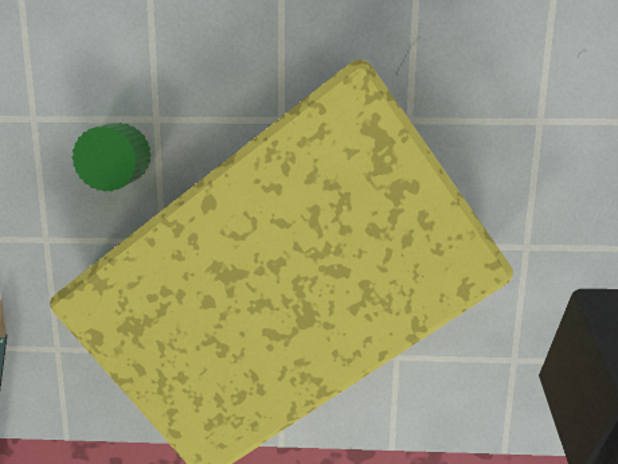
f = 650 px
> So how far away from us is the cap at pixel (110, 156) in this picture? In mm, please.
~166 millimetres.
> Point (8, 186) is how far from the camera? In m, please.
~0.184 metres.
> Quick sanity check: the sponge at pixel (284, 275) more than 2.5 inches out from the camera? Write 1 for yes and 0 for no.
1
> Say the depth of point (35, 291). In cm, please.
~19.1 centimetres.
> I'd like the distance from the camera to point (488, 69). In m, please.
~0.175 metres.
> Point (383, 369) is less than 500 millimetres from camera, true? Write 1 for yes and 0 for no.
1
